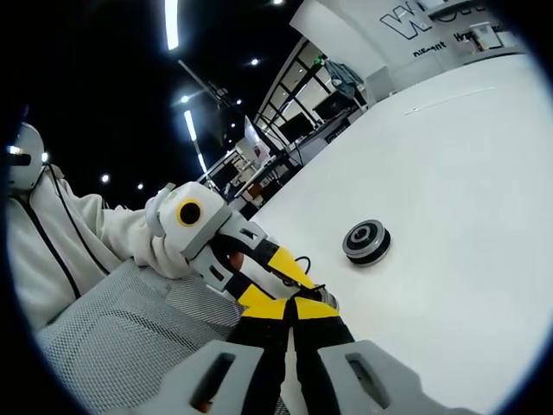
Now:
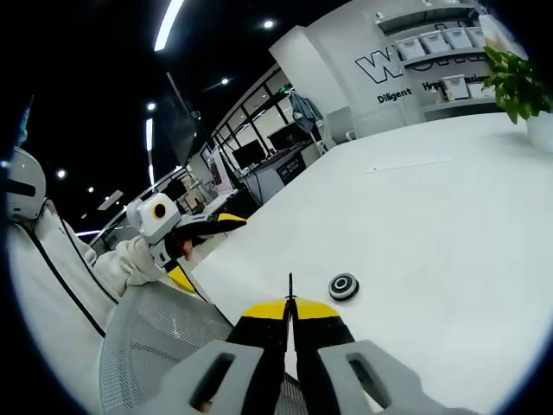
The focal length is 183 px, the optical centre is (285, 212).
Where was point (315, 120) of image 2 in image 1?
[356, 85]
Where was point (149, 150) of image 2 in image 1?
[194, 140]
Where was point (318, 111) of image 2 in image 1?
[357, 76]
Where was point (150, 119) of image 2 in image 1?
[188, 111]
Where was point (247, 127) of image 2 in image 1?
[292, 103]
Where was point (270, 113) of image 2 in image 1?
[311, 86]
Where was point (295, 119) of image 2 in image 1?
[336, 86]
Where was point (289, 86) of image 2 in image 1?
[324, 56]
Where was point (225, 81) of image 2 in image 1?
[255, 62]
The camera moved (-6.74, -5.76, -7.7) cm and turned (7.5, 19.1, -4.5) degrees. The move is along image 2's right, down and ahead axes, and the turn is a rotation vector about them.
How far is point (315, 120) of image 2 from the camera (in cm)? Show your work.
Match in image 1: (356, 85)
Lens distortion: too large to triangulate
Depth by eye ≈ 239.7 cm
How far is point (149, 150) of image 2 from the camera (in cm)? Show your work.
Match in image 1: (194, 140)
Lens distortion: too large to triangulate
Depth by eye ≈ 275.5 cm
